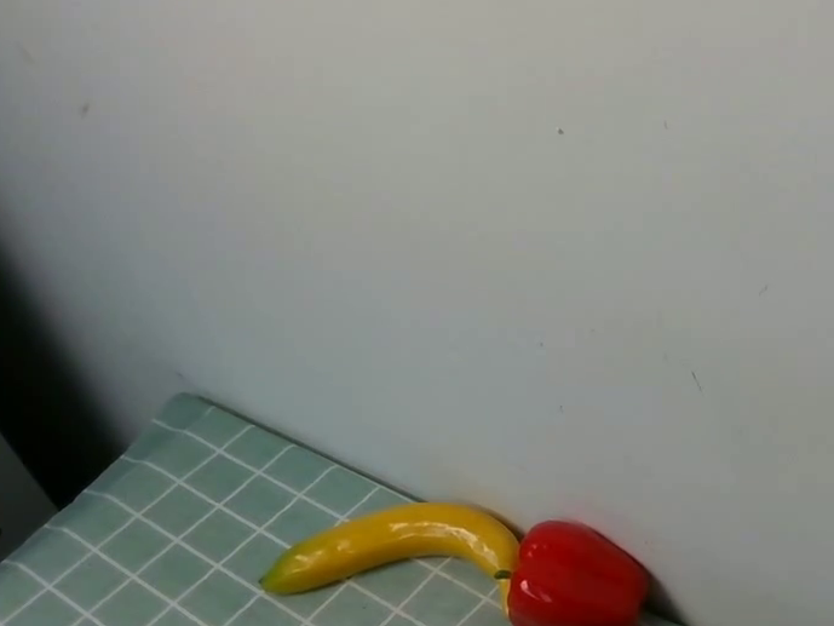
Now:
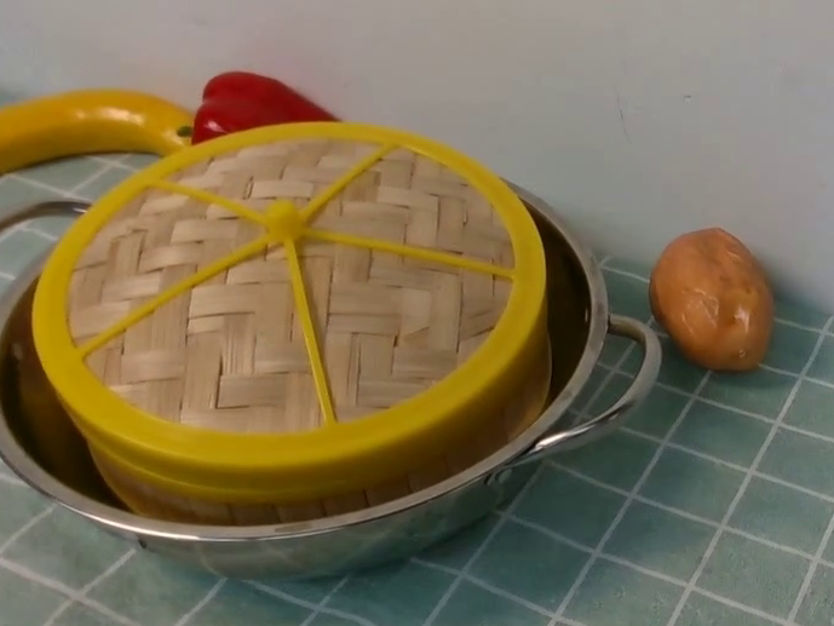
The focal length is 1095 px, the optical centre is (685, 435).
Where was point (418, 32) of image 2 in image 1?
[720, 541]
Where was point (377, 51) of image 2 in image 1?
[679, 540]
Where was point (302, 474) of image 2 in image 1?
out of view
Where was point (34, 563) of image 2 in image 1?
out of view
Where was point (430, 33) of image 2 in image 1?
[731, 544]
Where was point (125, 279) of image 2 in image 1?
out of view
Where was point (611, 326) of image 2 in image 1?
out of view
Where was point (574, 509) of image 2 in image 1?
out of view
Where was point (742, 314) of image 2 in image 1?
out of view
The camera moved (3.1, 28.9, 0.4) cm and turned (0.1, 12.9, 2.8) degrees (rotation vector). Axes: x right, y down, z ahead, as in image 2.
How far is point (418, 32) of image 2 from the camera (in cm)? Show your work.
In image 1: (720, 541)
Lens distortion: small
With the camera's turn undone = (720, 541) rotated by (-0.1, -12.9, -2.8) degrees = (476, 549)
Parallax in y = 549 - 32 = 517 px
Pixels from centre = 549 - 435 = 114 px
Depth = (focal length × move down - pixels from centre × move ahead) / parallax = (1095 × 28.9 - 114 × 0.4) / 517 = (31645.5 - 45.6) / 517 = 31599.9 / 517 = 61.1 cm
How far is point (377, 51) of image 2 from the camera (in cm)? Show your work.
In image 1: (679, 540)
Lens distortion: small
With the camera's turn undone = (679, 540) rotated by (-0.1, -12.9, -2.8) degrees = (433, 551)
Parallax in y = 551 - 51 = 500 px
Pixels from centre = 551 - 435 = 116 px
Depth = (focal length × move down - pixels from centre × move ahead) / parallax = (1095 × 28.9 - 116 × 0.4) / 500 = (31645.5 - 46.4) / 500 = 31599.1 / 500 = 63.2 cm
